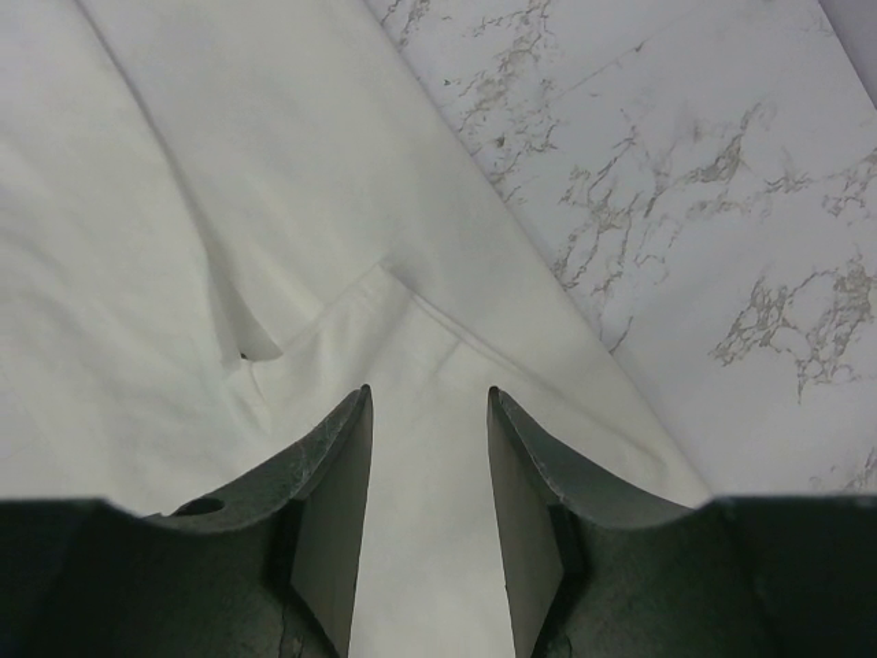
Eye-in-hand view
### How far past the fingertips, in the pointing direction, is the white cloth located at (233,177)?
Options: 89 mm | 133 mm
133 mm

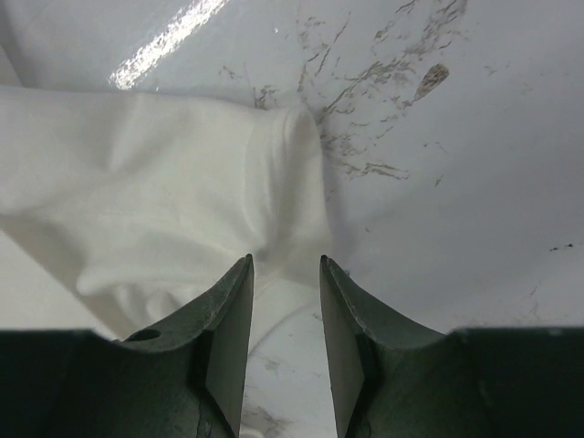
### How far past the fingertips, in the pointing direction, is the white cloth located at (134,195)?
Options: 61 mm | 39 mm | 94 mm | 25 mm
39 mm

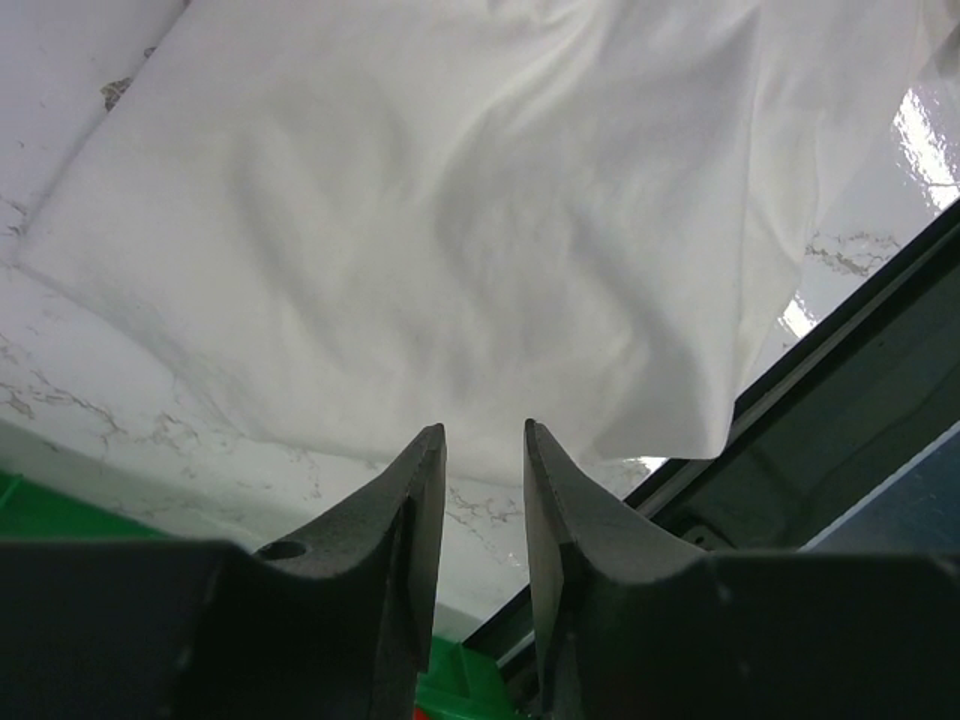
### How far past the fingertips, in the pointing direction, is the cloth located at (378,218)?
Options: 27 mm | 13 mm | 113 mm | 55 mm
113 mm

